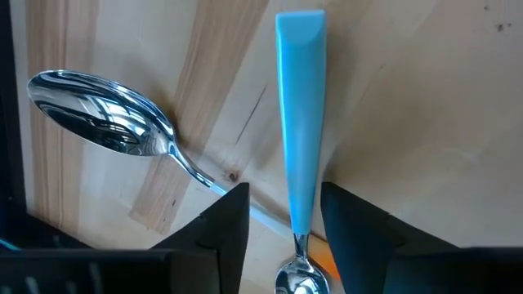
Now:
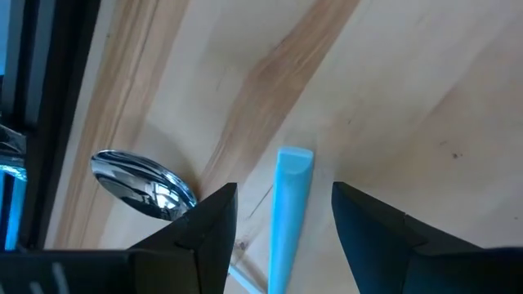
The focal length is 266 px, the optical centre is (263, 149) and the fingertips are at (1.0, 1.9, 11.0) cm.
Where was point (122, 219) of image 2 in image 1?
[97, 160]
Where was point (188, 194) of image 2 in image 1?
[157, 114]
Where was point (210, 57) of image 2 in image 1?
out of view
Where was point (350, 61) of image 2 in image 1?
out of view
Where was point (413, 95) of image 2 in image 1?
out of view
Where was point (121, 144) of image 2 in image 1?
[75, 67]
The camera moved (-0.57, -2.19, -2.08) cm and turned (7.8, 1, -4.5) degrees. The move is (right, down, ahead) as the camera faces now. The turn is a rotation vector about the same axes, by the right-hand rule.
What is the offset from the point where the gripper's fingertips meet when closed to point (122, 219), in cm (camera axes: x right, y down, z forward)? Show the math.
In image 1: (97, 160)
Lens distortion: small
Corrected for the turn = (97, 160) rotated by (-7.8, -1, 4.5) degrees = (87, 183)
Shift in y = 183 - 219 = -36 px
Pixels from centre = 183 - 149 = 34 px
Depth = (focal length * move down - pixels from centre * move ahead) / shift = (266 * (-2.19) - 34 * (-2.08)) / (-36) = (-582.54 - (-70.72)) / (-36) = -511.82 / (-36) = 14.2 cm
Right of the camera = (x - centre x) * depth / focal length = (122 - 263) * 14.2 / 266 = -7.5 cm
Down from the camera = (y - centre y) * depth / focal length = (219 - 149) * 14.2 / 266 = 3.7 cm
Offset = (right, down, depth) - fingertips = (-7.5, 3.7, 14.2) - (1.0, 1.9, 11.0) = (-8.5, 1.8, 3.2) cm
Between the fingers? no
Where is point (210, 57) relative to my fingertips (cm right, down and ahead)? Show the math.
In image 1: out of view, so can't triangulate
Depth by eye: about 10.6 cm
Right of the camera = (x - centre x) * depth / focal length = (210 - 263) * 10.6 / 266 = -2.1 cm
Down from the camera = (y - centre y) * depth / focal length = (57 - 149) * 10.6 / 266 = -3.7 cm
Offset = (right, down, depth) - fingertips = (-2.1, -3.7, 10.6) - (1.0, 1.9, 11.0) = (-3.1, -5.6, -0.4) cm
Between the fingers? no
